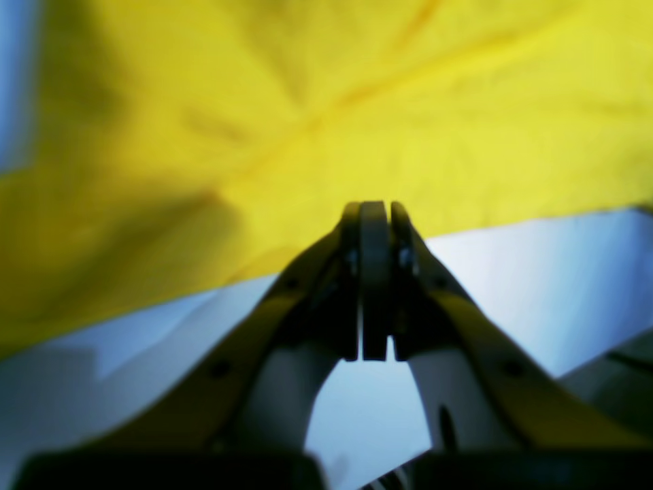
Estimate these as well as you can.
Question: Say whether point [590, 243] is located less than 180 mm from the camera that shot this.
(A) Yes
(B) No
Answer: (B) No

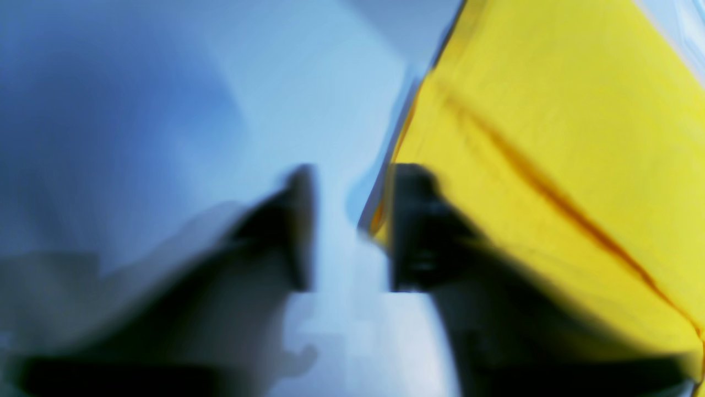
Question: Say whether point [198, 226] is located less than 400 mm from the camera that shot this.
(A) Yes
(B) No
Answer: (A) Yes

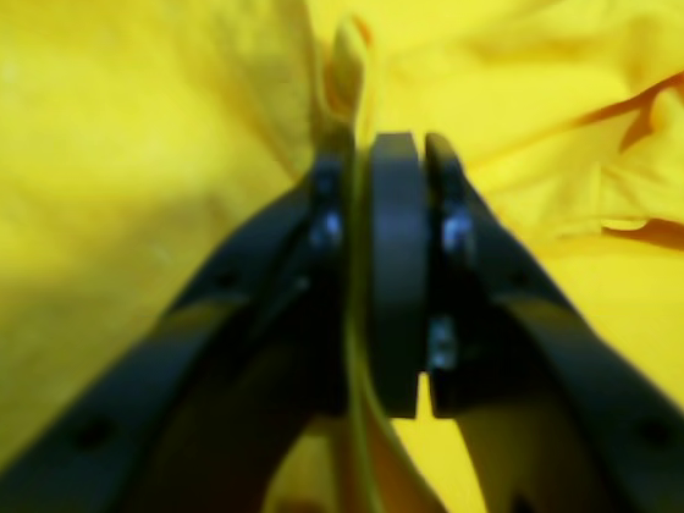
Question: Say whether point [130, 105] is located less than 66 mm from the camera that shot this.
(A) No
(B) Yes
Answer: (A) No

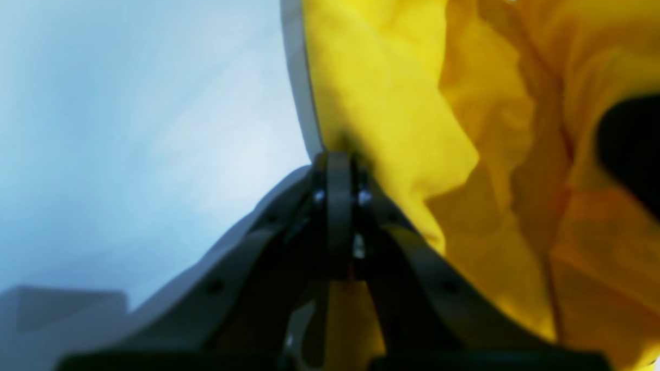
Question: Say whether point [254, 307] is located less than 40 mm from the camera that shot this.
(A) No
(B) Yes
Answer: (A) No

